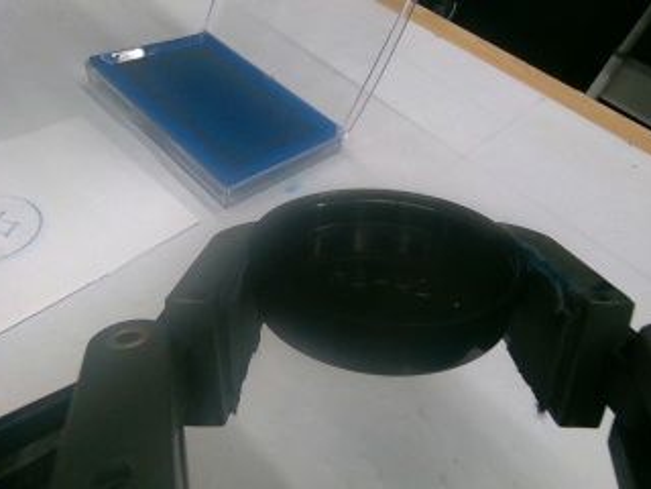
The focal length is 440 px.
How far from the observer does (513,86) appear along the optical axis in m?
0.383

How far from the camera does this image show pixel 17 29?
0.982 ft

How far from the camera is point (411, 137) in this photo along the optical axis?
11.81 inches

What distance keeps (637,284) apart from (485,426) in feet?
0.469

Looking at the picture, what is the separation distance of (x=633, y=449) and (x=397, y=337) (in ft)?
0.127

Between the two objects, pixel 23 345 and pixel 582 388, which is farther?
pixel 23 345

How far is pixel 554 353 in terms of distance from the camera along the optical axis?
77mm

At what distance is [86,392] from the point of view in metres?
0.059

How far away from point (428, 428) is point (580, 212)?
190 millimetres

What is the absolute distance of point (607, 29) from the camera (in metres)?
1.357

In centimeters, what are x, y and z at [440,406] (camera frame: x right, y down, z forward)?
(4.6, 6.5, 17.7)

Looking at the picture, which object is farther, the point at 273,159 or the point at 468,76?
the point at 468,76

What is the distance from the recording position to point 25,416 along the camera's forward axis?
64 mm

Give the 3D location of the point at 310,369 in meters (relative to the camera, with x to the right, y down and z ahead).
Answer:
(-0.006, 0.050, 0.178)

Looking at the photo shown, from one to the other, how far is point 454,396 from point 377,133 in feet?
0.591

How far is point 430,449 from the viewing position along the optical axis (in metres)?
0.165

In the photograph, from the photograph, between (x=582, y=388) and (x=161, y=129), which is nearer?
(x=582, y=388)
